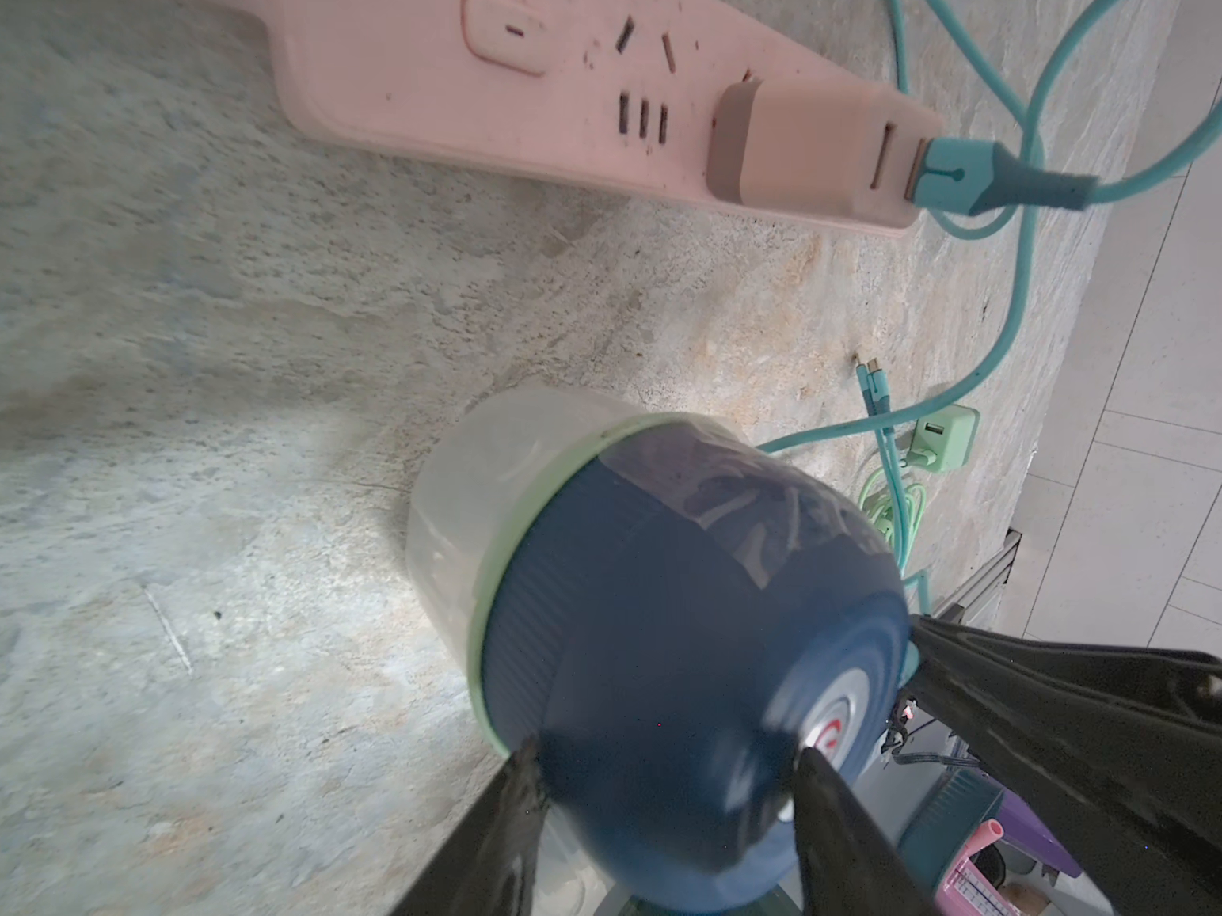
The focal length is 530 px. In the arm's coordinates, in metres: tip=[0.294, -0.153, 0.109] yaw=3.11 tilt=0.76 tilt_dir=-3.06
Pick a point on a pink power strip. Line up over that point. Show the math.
Pink power strip: at (457, 66)
Going straight down, the gripper lands at: (667, 766)
Gap right in the image: about 0.006 m (measured parallel to the ground, though from here the point appears left of the landing spot)
Gap up in the image: about 0.109 m
Image right, in the arm's axes = (cos(yaw), sin(yaw)) = (cos(3.11), sin(3.11)) = (-1.000, 0.032)
Image up, in the arm's axes = (-sin(yaw), cos(yaw)) = (-0.032, -1.000)
Move = gap right * image right + gap up * image up = 0.006 * (-1.000, 0.032) + 0.109 * (-0.032, -1.000) = (-0.009, -0.109) m
Target = tip + move = (0.294, -0.153) + (-0.009, -0.109) = (0.285, -0.262) m
Length of the move = sqrt((-0.009)^2 + (-0.109)^2) = 0.109 m
Lined up already (within 0.02 m)? 0.109 >= 0.02, so no
